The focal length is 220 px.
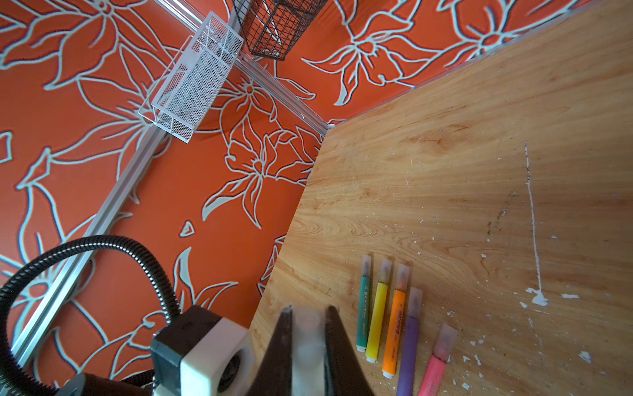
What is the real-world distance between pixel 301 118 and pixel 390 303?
630 millimetres

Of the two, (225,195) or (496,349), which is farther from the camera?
(225,195)

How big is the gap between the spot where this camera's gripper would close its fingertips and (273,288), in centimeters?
55.9

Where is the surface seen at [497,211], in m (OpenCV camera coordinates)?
(0.232, 0.022, 0.271)

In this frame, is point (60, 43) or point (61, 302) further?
point (60, 43)

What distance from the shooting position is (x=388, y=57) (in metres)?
0.503

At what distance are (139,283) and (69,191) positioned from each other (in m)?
0.244

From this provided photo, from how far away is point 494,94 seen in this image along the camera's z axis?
1.122ft

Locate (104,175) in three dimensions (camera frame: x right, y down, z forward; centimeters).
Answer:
(-47.3, -3.4, 51.1)

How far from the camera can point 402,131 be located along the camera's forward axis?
475 millimetres

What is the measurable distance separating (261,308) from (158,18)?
775 mm

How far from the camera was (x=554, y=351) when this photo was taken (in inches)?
7.59

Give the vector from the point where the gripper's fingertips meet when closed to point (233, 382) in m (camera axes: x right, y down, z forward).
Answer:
(-0.040, 0.048, 0.027)

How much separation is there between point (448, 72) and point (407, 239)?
344 mm

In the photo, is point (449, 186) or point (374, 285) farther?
point (374, 285)

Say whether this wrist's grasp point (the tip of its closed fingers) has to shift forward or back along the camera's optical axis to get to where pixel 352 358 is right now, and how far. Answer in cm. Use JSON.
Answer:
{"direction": "back", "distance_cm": 2.8}

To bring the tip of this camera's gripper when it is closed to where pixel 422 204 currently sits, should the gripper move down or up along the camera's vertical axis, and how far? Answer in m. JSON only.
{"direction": "up", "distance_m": 0.032}

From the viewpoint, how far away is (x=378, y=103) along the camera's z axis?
629 mm

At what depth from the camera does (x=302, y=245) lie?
0.593 metres

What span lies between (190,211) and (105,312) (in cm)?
26.8

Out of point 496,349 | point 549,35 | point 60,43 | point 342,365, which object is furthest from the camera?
point 60,43

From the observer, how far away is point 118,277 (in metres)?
0.517

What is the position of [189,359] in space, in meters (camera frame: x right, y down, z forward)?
(-0.059, 0.078, 0.109)

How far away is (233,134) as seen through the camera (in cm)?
67.1

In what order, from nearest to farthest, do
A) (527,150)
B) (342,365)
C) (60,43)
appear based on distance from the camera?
(342,365), (527,150), (60,43)

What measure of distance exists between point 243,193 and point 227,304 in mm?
301

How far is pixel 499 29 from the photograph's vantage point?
37.7 cm
